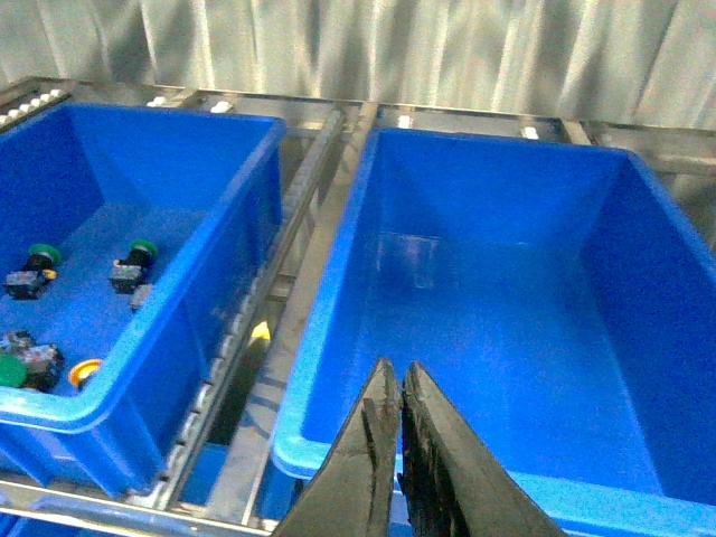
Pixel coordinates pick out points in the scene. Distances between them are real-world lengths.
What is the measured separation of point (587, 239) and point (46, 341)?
74.7 cm

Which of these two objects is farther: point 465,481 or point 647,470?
point 647,470

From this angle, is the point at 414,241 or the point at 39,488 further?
the point at 414,241

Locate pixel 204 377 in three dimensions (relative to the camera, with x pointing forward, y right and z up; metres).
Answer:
(0.482, -0.167, -0.111)

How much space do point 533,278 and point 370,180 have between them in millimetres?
274

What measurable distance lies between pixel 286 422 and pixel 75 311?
0.42m

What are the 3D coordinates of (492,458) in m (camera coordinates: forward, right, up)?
(0.071, 0.022, -0.029)

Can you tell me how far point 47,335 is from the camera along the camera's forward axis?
21.32 inches

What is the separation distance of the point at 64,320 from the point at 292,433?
1.411ft

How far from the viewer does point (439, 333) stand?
569mm

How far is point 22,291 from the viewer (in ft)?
1.91

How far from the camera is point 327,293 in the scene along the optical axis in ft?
1.33

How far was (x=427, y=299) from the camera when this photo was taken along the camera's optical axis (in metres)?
0.62

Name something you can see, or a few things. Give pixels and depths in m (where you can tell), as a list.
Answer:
- yellow button (84, 370)
- empty blue bin (493, 326): 0.577 m

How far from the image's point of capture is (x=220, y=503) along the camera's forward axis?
376mm

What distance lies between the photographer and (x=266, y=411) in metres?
0.43

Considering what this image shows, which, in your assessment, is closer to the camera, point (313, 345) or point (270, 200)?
point (313, 345)

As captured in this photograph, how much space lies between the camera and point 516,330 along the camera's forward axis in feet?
1.87
